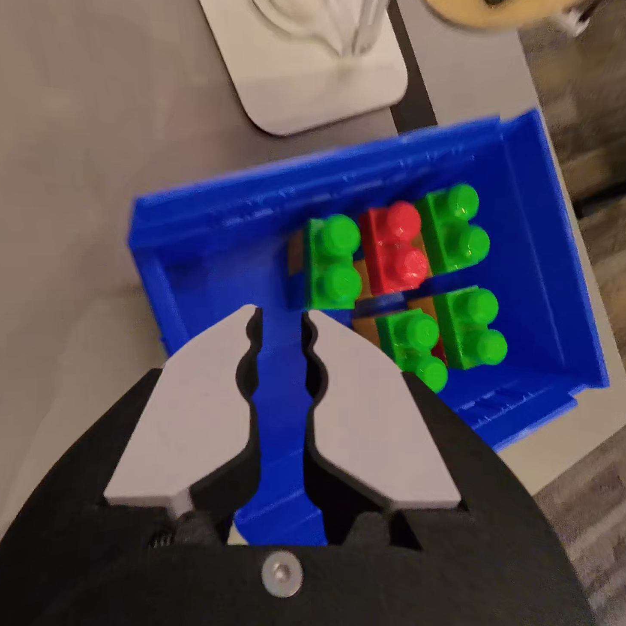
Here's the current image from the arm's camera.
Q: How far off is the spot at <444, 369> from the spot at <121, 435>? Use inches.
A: 9.0
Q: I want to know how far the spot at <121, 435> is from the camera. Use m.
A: 0.071
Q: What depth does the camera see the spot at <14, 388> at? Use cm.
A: 22.2
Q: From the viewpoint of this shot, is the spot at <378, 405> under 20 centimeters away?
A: yes
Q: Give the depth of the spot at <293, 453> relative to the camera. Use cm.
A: 28.9
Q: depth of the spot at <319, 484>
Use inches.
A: 2.9
